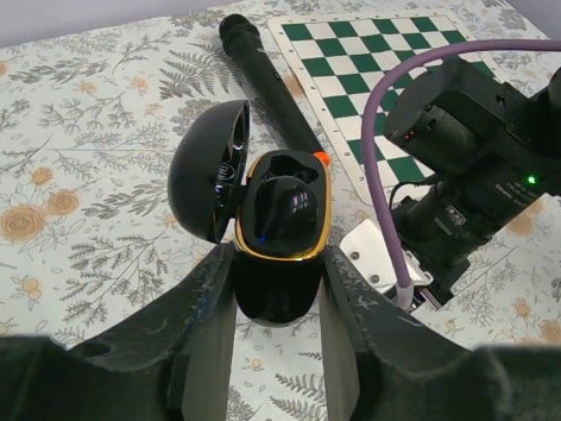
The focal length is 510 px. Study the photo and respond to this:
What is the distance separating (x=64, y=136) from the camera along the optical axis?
53.7 centimetres

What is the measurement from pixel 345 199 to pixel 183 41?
30.1 centimetres

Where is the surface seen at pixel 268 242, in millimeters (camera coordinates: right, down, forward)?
(-3, 7, 116)

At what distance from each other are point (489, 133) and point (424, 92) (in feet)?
0.16

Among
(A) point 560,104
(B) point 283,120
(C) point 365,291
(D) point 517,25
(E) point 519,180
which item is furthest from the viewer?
(D) point 517,25

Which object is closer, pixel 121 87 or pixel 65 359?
pixel 65 359

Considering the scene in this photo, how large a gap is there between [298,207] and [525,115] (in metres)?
0.28

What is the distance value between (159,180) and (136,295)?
0.425 ft

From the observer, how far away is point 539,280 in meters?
0.56

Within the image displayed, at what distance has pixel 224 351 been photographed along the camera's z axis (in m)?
0.11

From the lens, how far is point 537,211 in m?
0.62

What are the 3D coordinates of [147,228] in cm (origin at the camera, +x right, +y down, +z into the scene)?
(-12.8, 1.7, 49.7)

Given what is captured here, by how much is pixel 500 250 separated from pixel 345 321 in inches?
21.22

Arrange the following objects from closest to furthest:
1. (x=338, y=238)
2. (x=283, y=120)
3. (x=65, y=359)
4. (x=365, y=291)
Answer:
(x=65, y=359), (x=365, y=291), (x=338, y=238), (x=283, y=120)

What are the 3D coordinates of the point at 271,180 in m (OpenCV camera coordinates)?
(-0.002, -0.007, 0.122)

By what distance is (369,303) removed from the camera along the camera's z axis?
98 mm

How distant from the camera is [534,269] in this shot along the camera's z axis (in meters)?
0.57

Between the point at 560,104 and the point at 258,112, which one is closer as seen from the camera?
the point at 560,104

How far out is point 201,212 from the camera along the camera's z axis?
11.2 cm

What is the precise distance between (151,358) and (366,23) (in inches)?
30.52

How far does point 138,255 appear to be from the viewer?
0.48 m

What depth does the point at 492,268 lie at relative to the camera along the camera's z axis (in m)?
0.56

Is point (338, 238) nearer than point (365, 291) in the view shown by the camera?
No
